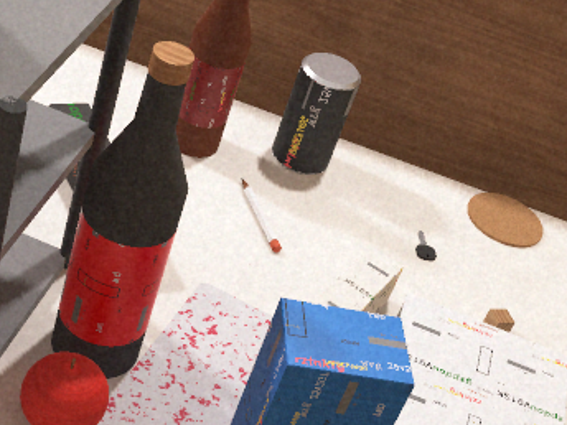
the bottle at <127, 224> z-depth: 87.7 cm
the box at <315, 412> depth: 84.0 cm
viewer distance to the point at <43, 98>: 126.6 cm
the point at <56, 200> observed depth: 114.2 cm
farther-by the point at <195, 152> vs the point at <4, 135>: 52.2 cm
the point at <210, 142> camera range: 125.6 cm
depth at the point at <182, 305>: 107.8 cm
